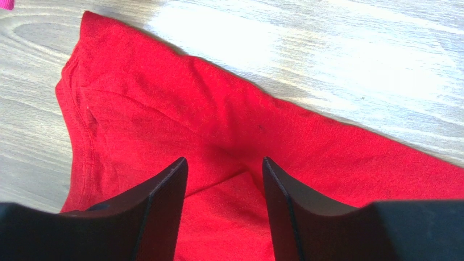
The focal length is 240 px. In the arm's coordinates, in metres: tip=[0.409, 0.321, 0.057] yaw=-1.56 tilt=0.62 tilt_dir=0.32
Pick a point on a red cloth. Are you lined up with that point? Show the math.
Red cloth: pixel (157, 108)
Where the gripper would land if lowered straight down: (236, 145)
Gap right in the image ≈ -0.061 m
Gap up in the image ≈ 0.030 m
Image right, in the arm's axes = (cos(yaw), sin(yaw)) = (cos(-1.56), sin(-1.56)) = (0.011, -1.000)
Image up, in the arm's axes = (-sin(yaw), cos(yaw)) = (1.000, 0.011)
Move = gap right × image right + gap up × image up = -0.061 × (0.011, -1.000) + 0.030 × (1.000, 0.011) = (0.029, 0.061) m
New position = tip + move = (0.409, 0.321) + (0.029, 0.061) = (0.438, 0.382) m
Distance to move = √(0.029² + 0.061²) = 0.068 m
Lined up (within 0.02 m)? 0.068 ≥ 0.02, so no
